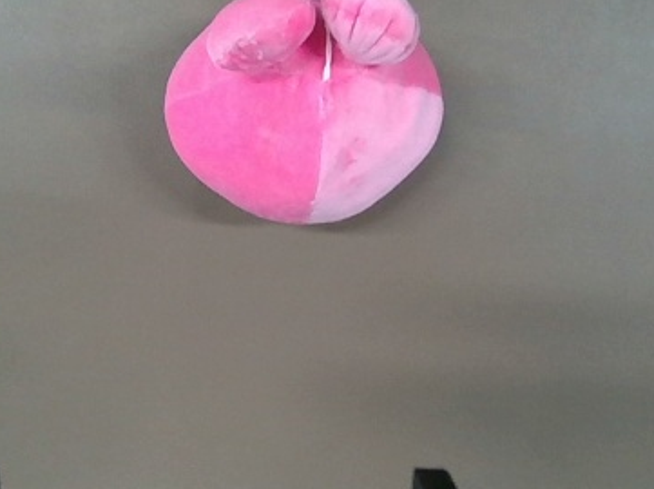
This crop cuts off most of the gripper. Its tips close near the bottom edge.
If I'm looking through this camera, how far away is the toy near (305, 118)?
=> 40.0cm
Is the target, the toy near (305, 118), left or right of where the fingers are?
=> Right
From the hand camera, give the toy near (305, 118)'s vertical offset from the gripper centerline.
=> 9.6cm up
